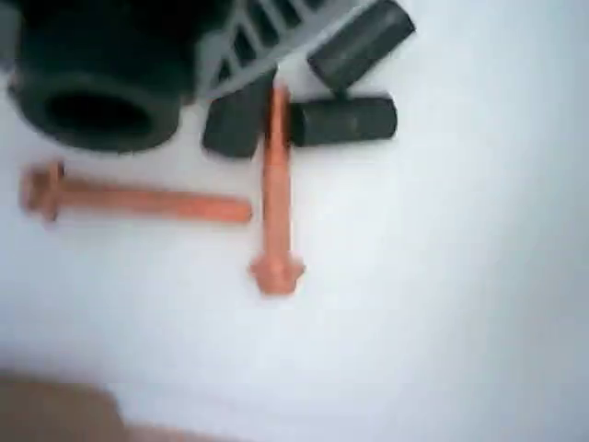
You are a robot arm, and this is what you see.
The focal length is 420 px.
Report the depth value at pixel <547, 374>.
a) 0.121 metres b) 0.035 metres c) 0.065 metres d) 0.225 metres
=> d
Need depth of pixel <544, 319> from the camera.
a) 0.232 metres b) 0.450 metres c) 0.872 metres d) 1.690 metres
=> a
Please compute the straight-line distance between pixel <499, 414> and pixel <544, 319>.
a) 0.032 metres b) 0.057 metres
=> b
